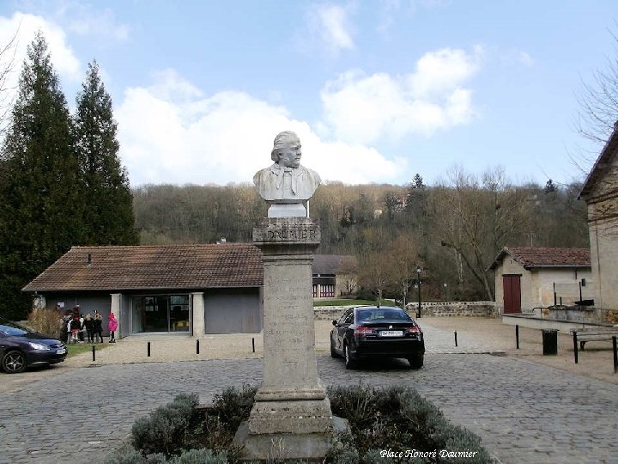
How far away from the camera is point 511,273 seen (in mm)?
32062

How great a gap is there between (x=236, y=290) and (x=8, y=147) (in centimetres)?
1236

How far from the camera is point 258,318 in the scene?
27.6 m

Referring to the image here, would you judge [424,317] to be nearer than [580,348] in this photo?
No

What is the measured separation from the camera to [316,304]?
52.3 m

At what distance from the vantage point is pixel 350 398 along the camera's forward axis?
7691 mm

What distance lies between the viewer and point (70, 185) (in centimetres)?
4003

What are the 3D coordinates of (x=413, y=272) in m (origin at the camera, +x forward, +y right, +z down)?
(50.47, 9.81, 3.84)

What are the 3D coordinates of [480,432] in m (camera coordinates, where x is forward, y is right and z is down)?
(7.40, 2.36, 2.77)

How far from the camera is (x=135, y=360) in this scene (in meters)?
17.9

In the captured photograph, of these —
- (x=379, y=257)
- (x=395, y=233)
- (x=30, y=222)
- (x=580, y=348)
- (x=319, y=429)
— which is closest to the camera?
(x=319, y=429)

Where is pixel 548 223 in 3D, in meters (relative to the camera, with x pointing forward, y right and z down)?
(47.91, 21.42, -0.73)

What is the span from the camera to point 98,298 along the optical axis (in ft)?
91.2

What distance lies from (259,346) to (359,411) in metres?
14.7

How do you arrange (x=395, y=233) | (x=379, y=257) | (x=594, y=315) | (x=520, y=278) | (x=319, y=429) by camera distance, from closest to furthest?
(x=319, y=429) < (x=594, y=315) < (x=520, y=278) < (x=379, y=257) < (x=395, y=233)

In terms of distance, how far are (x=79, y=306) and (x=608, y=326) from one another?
2393cm

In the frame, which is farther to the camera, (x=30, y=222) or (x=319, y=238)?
(x=30, y=222)

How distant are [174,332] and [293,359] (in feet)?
75.4

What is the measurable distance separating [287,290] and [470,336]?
1894cm

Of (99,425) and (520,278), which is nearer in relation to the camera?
(99,425)

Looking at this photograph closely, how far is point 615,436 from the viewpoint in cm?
709

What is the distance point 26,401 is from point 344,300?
1903 inches

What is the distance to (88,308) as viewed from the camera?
27688mm
